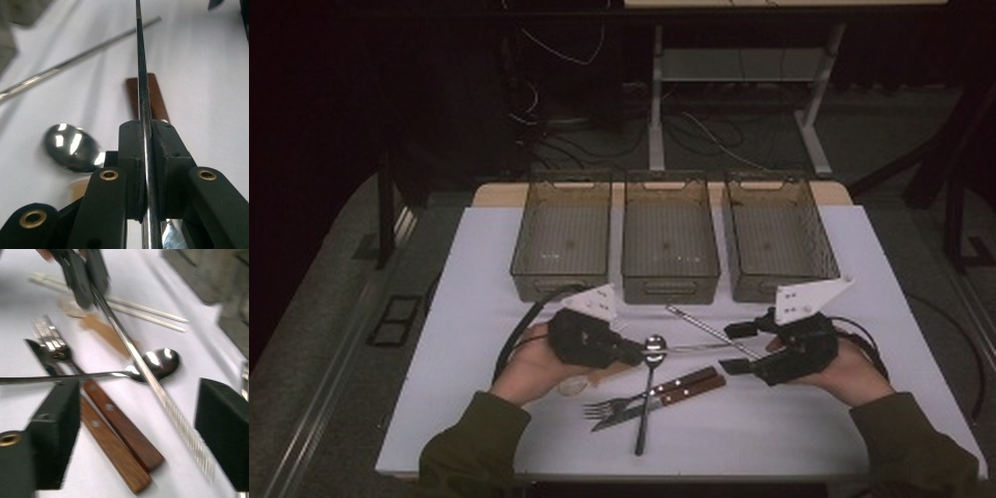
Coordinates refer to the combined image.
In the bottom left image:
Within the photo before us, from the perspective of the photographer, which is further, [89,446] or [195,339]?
[195,339]

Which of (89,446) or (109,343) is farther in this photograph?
(109,343)

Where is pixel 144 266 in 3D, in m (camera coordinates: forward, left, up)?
(0.368, -0.030, 0.159)

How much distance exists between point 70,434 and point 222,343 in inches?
8.59

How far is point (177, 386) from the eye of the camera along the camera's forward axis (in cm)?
22.6

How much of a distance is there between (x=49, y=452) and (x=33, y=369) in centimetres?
19.1

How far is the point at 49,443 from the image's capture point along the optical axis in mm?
71

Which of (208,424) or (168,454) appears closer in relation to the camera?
(208,424)

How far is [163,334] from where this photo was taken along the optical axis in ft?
0.895

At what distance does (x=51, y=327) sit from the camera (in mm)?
280

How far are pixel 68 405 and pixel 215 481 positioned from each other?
0.139 meters

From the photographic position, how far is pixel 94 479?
177mm

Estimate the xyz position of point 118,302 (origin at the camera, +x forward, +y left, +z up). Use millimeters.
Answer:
(313, 7, 90)

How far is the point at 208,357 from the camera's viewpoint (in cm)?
24.7

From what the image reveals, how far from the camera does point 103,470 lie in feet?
0.593

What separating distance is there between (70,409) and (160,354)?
15.8 centimetres

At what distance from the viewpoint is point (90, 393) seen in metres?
0.214
